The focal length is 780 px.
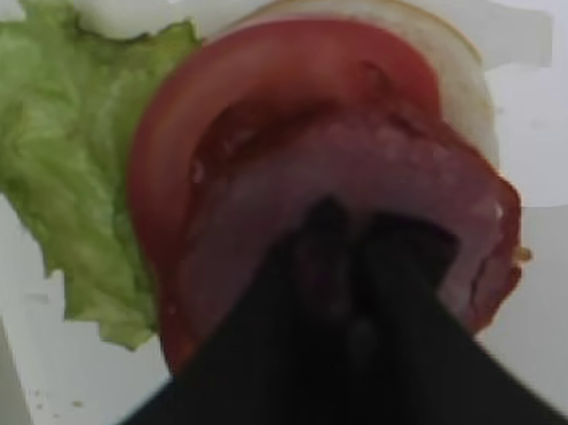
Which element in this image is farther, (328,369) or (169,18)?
(169,18)

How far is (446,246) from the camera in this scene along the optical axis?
0.145m

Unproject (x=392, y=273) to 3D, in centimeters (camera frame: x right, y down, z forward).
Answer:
(1.4, 0.8, 10.6)

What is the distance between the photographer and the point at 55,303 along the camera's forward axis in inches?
7.92

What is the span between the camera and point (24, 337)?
20.6 centimetres

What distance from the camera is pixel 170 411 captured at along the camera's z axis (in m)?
0.077

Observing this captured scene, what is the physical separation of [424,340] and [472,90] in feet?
0.256

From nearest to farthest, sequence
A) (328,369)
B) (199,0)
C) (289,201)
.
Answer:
(328,369) < (289,201) < (199,0)

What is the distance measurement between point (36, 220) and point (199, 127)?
0.151 feet

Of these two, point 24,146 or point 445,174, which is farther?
point 24,146

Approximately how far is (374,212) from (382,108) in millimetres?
19

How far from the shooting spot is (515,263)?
0.156 m

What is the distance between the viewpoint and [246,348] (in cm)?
8.8

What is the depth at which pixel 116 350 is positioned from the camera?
0.205 m

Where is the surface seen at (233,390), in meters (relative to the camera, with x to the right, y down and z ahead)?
(-0.005, 0.017, 0.080)

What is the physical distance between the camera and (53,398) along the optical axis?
0.213m

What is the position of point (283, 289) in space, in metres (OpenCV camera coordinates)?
(0.000, 0.010, 0.102)

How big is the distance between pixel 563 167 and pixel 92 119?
103 millimetres

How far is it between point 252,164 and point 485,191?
0.142 ft

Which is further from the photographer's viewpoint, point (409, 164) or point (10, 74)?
point (10, 74)

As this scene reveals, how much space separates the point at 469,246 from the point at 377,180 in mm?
25

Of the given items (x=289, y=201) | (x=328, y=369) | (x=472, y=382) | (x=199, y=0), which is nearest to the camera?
(x=472, y=382)

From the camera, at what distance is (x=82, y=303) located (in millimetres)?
168
